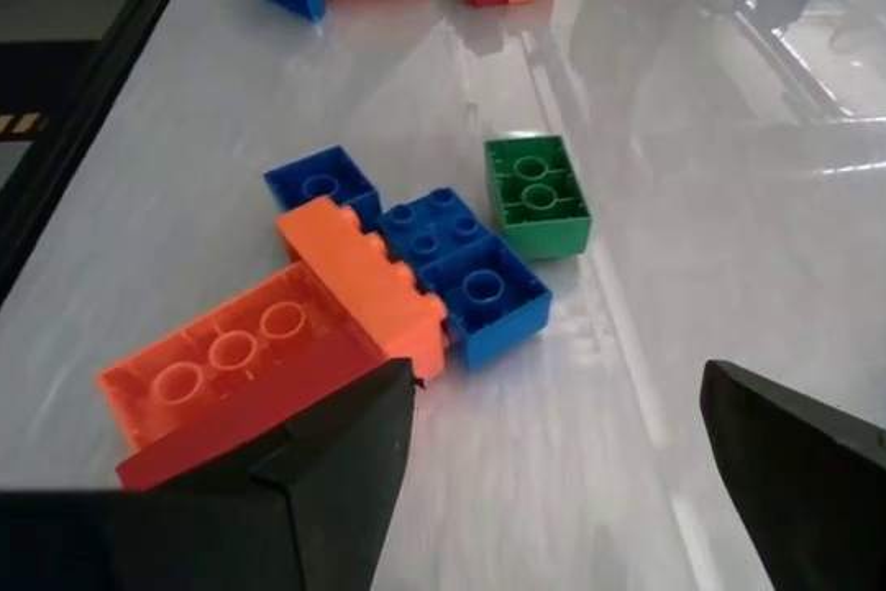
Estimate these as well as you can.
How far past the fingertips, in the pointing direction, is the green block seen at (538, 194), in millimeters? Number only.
103

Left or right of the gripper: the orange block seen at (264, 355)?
left

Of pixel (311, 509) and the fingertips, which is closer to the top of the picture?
the fingertips

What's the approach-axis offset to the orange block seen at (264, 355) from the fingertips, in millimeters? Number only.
42

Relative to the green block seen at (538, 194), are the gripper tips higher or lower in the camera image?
lower

